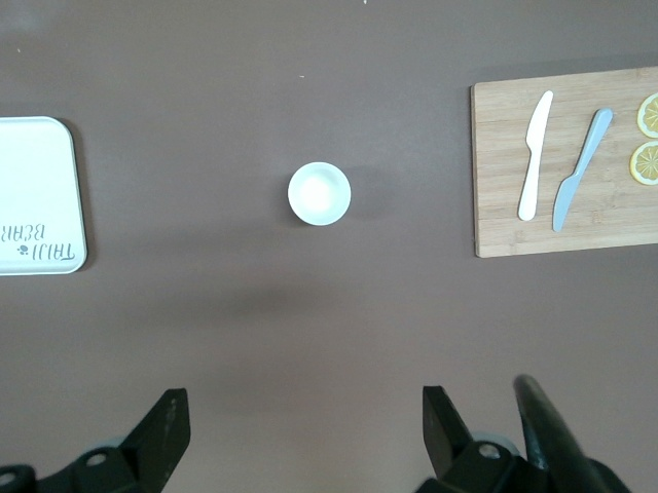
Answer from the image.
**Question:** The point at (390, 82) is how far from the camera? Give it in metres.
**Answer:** about 0.539 m

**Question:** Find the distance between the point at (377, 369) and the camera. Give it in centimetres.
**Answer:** about 60.4 cm

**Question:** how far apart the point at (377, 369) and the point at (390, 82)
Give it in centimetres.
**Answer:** about 41.5 cm

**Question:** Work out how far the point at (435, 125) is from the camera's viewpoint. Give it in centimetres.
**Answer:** about 54.7 cm

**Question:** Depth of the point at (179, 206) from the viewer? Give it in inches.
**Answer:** about 22.3 in

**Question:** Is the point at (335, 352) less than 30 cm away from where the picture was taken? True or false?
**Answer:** false

